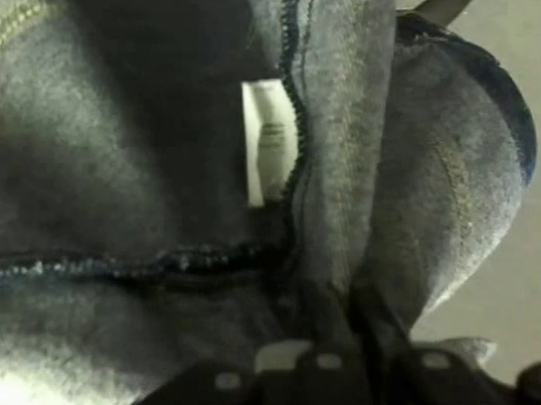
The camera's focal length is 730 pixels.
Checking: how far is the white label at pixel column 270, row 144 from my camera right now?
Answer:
Its depth is about 17.4 cm.
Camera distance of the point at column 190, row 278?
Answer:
Approximately 16.0 cm.
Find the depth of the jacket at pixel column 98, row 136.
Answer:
That's 17.8 cm.
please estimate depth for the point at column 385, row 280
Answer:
Close to 16.6 cm.
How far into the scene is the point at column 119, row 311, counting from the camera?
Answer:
Roughly 15.4 cm from the viewpoint.
